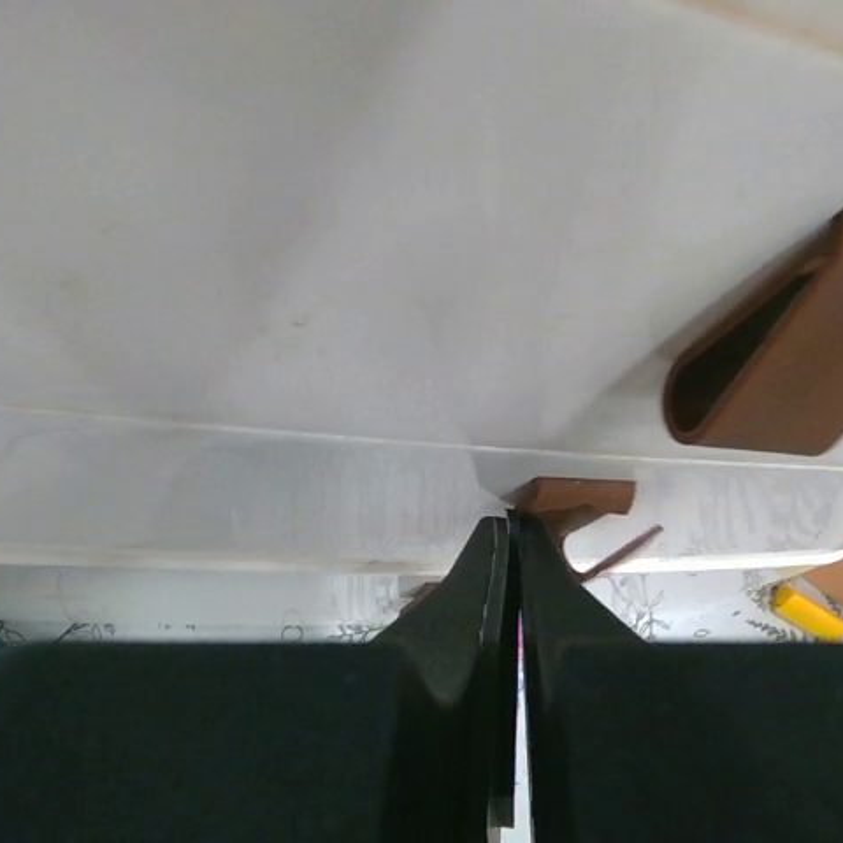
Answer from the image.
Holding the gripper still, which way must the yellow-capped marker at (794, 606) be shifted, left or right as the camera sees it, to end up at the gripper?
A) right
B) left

B)

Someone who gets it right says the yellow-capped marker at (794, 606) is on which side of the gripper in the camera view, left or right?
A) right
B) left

A)

